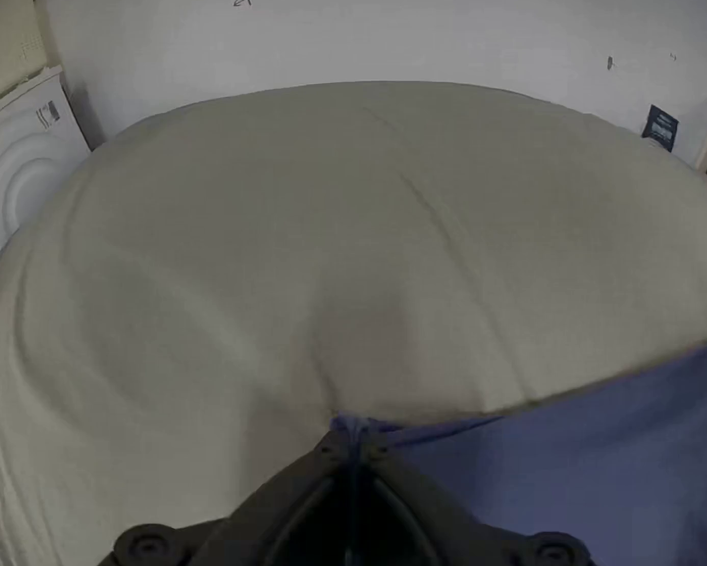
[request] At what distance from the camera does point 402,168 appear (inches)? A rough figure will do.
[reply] The depth is 9 inches.
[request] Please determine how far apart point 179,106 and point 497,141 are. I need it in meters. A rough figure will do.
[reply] Best guess: 0.86 meters.
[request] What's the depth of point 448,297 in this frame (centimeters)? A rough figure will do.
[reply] Depth: 15 centimeters.
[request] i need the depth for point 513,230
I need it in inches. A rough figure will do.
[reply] Depth: 7 inches.
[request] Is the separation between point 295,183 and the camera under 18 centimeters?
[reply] no
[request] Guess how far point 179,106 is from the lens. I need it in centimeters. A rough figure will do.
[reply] Depth: 67 centimeters.
